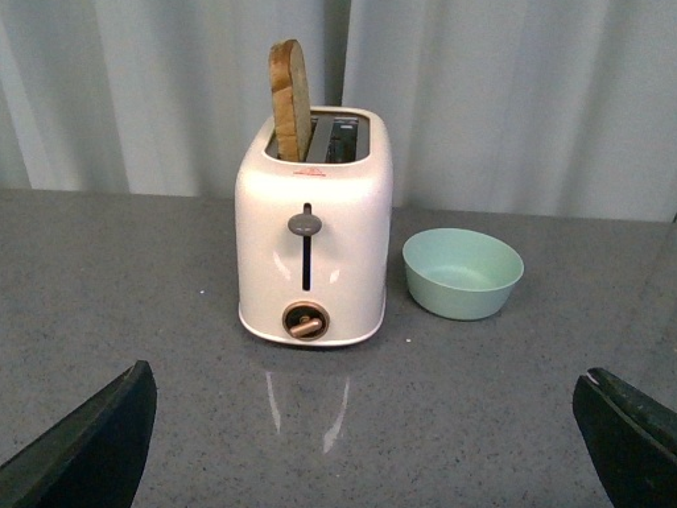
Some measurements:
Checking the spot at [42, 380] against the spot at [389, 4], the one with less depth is the spot at [42, 380].
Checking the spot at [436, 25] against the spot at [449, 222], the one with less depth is the spot at [436, 25].
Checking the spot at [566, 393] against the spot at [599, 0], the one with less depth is the spot at [566, 393].
